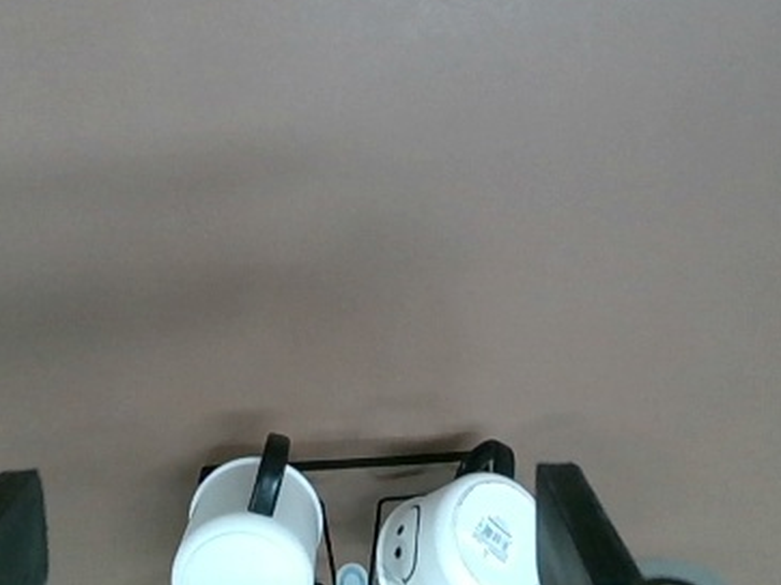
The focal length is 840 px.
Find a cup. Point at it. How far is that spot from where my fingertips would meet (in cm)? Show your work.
Where the fingertips would meet: pixel (292, 480), depth ≈ 16.4 cm
Cup: pixel (248, 549), depth ≈ 49.5 cm
Ahead = object depth − fingertip depth = 49.5 − 16.4 = 33.1 cm
Right of the fingertips ≈ -4.8 cm
Down from the fingertips ≈ 16.3 cm
Total distance = √(ahead² + right² + down²) = √(33.1² + (-4.8)² + 16.3²) = 37.2 cm
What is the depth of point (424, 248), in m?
0.62
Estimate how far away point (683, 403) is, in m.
0.64
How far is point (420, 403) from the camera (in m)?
0.64
